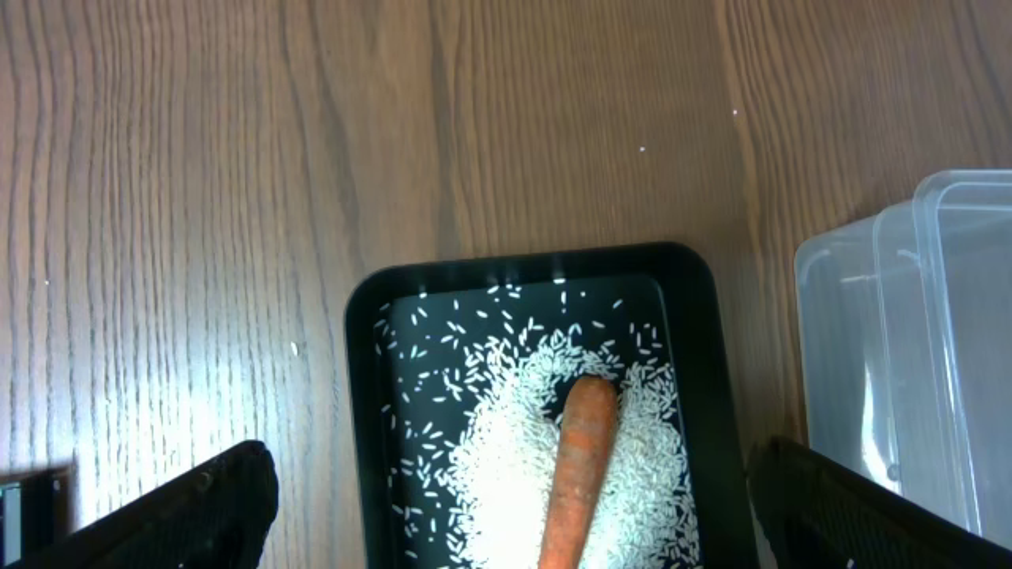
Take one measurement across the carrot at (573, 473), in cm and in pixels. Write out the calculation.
Real span ≈ 2.6 cm
Opposite edges: (555, 470), (603, 478)
Span in pixels = √((603 - 555)² + (478 - 470)²) = 49 px
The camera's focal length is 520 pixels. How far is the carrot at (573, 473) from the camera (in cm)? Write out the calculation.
Distance from the camera = focal length × real span / span in pixels = 520 × 2.6 / 49 = 27.6 cm
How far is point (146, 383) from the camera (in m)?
0.25
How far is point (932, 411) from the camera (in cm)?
23.0
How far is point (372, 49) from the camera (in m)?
0.29
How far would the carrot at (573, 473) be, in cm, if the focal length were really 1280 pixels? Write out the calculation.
Distance from the camera = focal length × real span / span in pixels = 1280 × 2.6 / 49 = 67.9 cm
